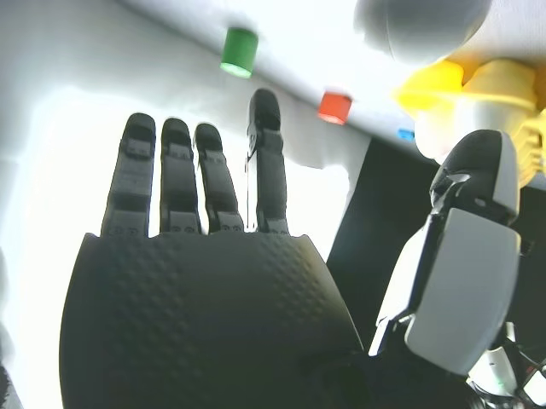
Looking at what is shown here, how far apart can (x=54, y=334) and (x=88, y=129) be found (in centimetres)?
26.1

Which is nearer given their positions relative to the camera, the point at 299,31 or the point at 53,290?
the point at 299,31

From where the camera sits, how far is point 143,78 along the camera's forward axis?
28.8 cm

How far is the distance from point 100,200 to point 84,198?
0.016 metres

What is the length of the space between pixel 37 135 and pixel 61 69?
6.7 centimetres

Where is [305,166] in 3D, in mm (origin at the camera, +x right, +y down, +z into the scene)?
(61, -102, 524)

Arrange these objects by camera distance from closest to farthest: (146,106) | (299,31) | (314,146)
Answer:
(299,31) → (146,106) → (314,146)

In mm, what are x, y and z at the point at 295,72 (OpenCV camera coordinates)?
(25, -175, 319)

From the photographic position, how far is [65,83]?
24.8 centimetres

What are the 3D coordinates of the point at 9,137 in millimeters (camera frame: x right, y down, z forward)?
(-246, -76, 237)

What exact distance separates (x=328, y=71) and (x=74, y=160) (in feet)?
0.930

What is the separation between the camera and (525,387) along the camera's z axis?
0.890ft

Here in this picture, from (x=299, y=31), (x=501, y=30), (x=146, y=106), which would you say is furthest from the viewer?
(x=146, y=106)

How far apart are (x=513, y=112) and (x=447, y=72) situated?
2.02 inches

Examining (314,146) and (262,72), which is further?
(314,146)

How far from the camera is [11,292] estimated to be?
0.932 feet

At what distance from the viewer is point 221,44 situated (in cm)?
29.1

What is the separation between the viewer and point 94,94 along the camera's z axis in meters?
0.266

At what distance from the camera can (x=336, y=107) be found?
359mm

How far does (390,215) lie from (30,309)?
0.749 meters

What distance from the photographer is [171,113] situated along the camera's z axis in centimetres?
32.2

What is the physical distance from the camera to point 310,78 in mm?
326

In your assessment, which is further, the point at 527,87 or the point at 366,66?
the point at 366,66
